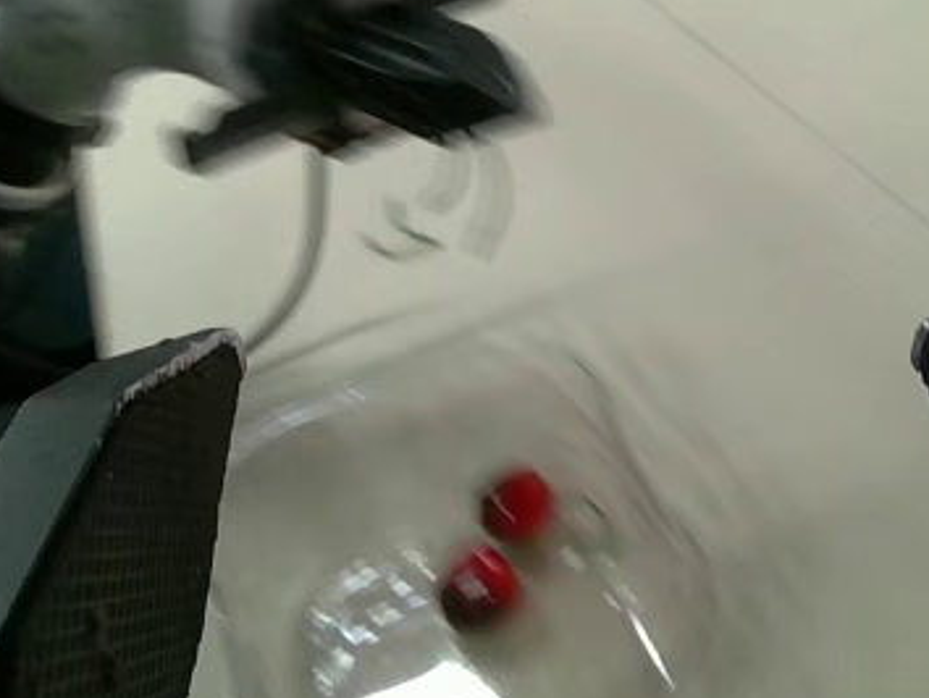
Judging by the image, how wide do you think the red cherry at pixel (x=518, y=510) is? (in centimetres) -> It measures about 2.8 centimetres.
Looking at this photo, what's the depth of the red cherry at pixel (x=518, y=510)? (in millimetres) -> Somewhere near 385 millimetres.
